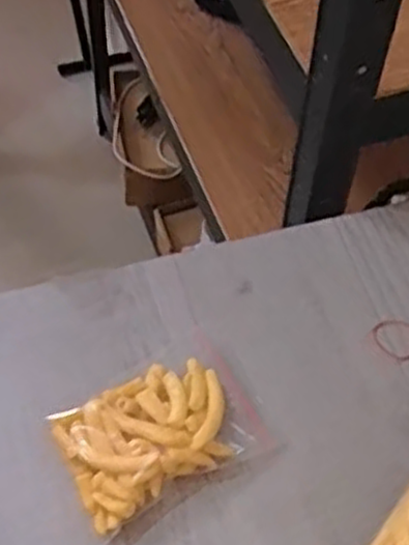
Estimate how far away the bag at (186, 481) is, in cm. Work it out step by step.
Edge pixels: (78, 491), (244, 388)
Actual size: about 12.5 cm
Size in pixels = sqrt((244 - 78)^2 + (491 - 388)^2) = 195 px
Focal length: about 790 px
Depth = focal length * actual size / size in pixels = 790 * 12.5 / 195 = 50.6 cm
